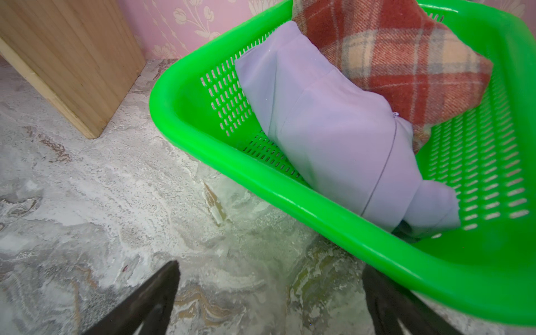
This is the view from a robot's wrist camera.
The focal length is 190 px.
- Where does the plaid cloth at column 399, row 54 sit, left or right, with respect to the gripper? Return JSON.
- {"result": "right"}
- In the eye-in-hand camera, how far vertically is the plaid cloth from the gripper's approach line, in mm? Return JSON. Use signs: + is down.
- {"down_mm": -96}
- Forward distance along the tool axis, fingertips to the plaid cloth, in mm? Return JSON.
- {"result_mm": 144}
